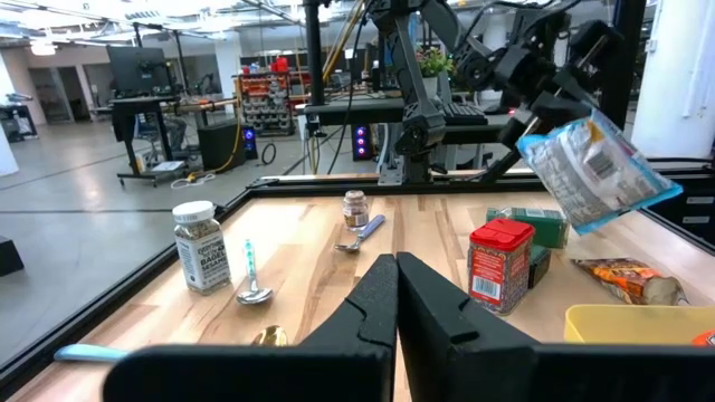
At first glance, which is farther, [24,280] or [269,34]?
[269,34]

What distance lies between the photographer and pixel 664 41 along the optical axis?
11.019 ft

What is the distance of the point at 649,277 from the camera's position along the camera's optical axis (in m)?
0.361

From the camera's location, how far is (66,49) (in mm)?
4956

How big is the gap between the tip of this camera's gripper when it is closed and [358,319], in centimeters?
4.5

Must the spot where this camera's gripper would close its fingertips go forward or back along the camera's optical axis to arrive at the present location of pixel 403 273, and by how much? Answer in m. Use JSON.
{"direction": "back", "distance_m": 0.020}

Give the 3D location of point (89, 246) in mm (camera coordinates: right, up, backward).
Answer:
(-2036, -314, -2691)

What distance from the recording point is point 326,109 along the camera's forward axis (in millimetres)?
1229

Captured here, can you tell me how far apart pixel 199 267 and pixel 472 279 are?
31.6cm

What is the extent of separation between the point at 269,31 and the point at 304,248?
195.17 inches

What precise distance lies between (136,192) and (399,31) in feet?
13.545

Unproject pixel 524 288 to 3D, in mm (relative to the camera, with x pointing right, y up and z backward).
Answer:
(180, -93, -396)

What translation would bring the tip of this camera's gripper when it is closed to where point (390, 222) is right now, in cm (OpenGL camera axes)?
(4.1, -1.2, -51.2)

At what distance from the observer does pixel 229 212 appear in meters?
0.700

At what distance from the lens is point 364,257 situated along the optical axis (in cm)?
51.2

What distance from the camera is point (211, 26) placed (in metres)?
4.716

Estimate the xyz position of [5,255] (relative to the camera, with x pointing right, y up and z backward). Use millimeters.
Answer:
(-2320, -331, -2338)

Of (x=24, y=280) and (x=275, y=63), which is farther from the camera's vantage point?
(x=275, y=63)

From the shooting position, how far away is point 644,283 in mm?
348

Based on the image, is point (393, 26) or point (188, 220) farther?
point (393, 26)

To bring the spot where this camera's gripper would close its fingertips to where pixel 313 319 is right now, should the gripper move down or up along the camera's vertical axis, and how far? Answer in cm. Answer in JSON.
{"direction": "down", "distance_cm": 10.4}

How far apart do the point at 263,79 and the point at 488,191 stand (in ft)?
15.308

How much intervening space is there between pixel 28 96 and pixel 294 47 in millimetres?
3746

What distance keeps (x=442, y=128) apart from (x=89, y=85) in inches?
240.50

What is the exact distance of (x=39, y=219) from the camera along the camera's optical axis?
3294 mm

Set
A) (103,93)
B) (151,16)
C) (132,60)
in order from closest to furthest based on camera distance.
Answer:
(132,60)
(151,16)
(103,93)

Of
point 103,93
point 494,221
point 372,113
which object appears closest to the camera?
point 494,221
